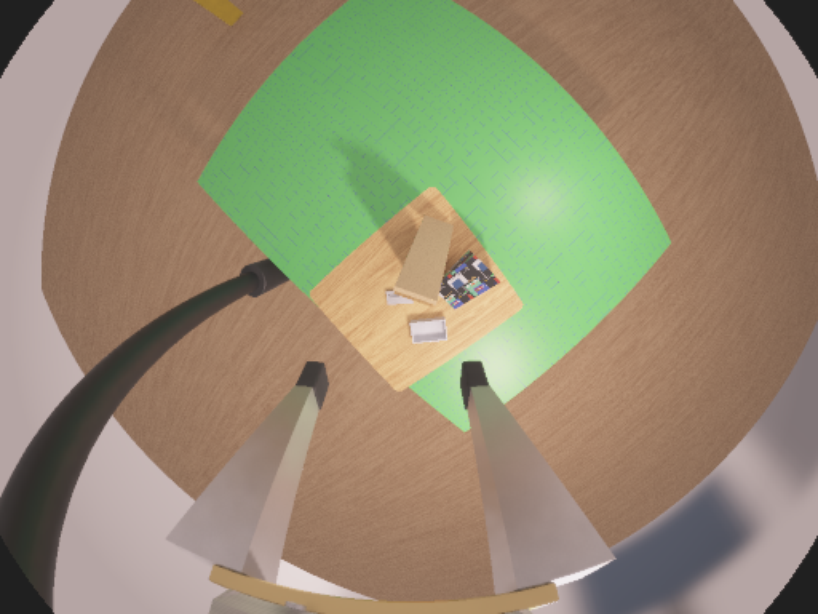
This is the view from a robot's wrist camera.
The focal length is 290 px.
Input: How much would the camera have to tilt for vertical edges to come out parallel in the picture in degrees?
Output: 71
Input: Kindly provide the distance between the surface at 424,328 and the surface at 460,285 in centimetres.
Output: 15
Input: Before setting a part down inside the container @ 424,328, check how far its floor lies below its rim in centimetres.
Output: 2
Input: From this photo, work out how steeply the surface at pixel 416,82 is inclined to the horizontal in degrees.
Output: 0
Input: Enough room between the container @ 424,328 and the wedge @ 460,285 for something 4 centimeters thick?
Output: No
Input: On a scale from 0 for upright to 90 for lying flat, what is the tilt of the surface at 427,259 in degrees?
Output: 26
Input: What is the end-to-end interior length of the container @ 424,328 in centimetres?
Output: 8
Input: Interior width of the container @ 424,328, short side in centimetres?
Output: 5
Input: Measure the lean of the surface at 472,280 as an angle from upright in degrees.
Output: 53
